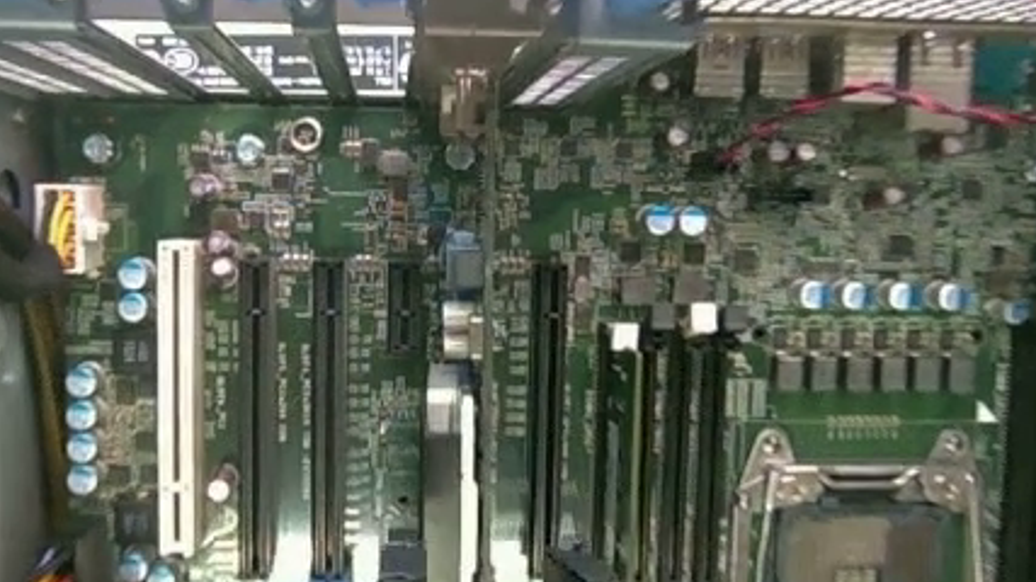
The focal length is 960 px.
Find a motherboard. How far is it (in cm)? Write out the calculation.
Position in the image: (719, 331)
Edge pixels: (71, 493), (1010, 402)
Apparent size = sqrt((1010 - 71)^2 + (493 - 402)^2) = 943 px
True size ≈ 27.3 cm
Distance from the camera = focal length * true size / apparent size = 960 * 27.3 / 943 = 27.8 cm
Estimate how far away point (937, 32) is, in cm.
24.2
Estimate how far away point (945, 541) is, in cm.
28.4
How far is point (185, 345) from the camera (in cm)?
25.6
